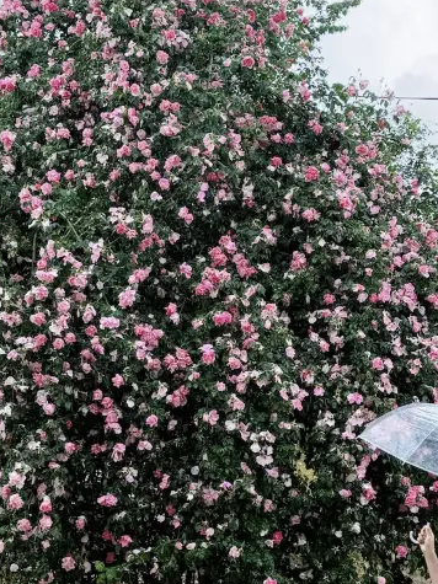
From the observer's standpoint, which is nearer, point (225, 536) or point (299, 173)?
point (225, 536)

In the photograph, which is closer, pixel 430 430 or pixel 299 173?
pixel 430 430

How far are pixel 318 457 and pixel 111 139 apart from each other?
1814mm

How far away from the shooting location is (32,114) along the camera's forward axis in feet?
17.1

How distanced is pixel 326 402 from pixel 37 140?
2.04 metres

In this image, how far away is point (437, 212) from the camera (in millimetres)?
5712

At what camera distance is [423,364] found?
490 cm

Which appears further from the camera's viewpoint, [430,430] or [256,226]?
[256,226]

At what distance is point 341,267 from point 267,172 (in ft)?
2.07

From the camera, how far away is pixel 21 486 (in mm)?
4213

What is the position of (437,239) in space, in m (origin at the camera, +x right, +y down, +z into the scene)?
(1.20, -0.29, 5.43)

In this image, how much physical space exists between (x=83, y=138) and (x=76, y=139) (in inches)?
5.8

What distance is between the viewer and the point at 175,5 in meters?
5.40

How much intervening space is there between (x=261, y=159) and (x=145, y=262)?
94cm

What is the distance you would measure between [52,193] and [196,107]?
32.6 inches

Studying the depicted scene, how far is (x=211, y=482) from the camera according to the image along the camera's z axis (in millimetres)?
4322

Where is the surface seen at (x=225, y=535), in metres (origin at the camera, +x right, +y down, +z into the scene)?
(0.03, 1.06, 4.26)

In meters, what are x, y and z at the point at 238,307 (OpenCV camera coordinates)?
(0.09, 0.07, 4.48)

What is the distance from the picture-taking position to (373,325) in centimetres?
479

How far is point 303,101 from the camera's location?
542cm

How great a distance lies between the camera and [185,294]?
4.78 meters
